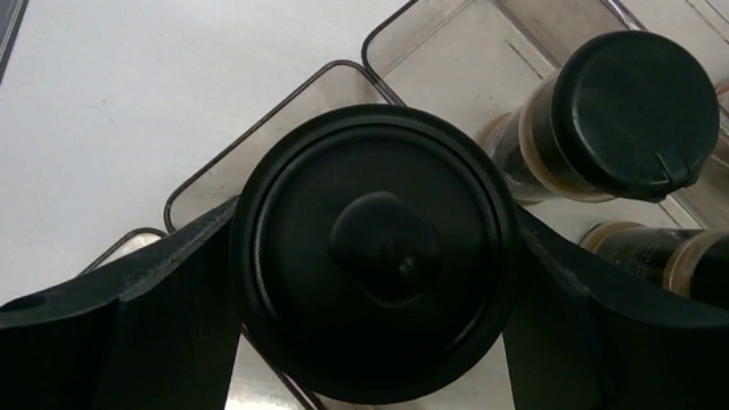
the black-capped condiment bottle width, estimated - 2.3 inches
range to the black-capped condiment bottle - 3.3 inches
